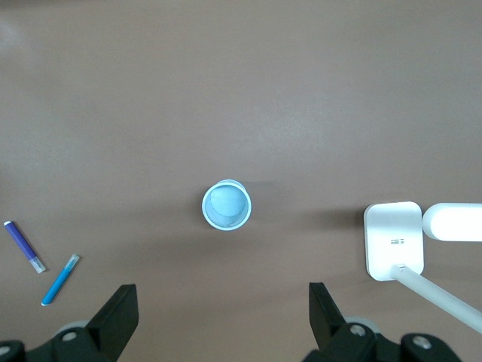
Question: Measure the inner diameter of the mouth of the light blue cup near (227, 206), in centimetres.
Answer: 8.3

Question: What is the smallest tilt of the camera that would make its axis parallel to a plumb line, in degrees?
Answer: 5

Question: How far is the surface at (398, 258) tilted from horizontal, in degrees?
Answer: 2

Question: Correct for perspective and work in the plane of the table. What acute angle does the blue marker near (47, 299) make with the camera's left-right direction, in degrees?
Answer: 56

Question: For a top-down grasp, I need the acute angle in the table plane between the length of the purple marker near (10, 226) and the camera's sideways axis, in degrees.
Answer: 58

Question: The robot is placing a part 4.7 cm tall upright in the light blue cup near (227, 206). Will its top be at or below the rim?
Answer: Yes.

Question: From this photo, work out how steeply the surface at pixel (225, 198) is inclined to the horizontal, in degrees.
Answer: 2

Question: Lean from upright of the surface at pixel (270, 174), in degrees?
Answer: 90

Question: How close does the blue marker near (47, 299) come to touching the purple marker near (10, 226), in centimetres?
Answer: 3.4

